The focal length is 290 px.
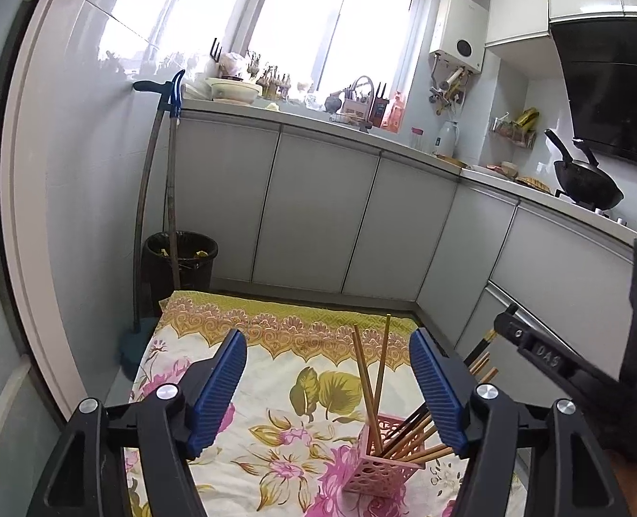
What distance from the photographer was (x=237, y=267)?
1172 millimetres

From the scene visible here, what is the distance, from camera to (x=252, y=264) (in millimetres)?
1181

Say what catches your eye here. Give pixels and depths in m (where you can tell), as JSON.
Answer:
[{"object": "wok", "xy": [587, 182]}, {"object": "black bin", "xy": [181, 258]}, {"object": "pink lattice holder", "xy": [380, 472], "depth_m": 0.266}, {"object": "floral cloth", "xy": [274, 405], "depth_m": 0.407}]

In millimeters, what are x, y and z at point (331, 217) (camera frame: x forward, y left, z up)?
(1157, -50, 163)

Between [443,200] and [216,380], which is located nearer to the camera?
[216,380]

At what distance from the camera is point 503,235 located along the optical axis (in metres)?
0.899

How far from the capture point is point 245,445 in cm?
32.8

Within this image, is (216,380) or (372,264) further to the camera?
(372,264)

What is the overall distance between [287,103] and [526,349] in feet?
5.400

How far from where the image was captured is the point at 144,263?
0.843m

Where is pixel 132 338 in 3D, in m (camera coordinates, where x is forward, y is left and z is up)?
(0.709, 0.546, -0.232)

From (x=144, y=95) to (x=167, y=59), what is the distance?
17.5 cm

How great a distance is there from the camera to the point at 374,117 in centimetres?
152.8

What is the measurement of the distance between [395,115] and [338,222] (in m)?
0.894

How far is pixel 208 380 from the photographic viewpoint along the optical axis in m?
0.091

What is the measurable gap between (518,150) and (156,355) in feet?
6.308

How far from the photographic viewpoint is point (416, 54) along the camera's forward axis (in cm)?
140.5

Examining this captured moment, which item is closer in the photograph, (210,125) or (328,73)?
(210,125)
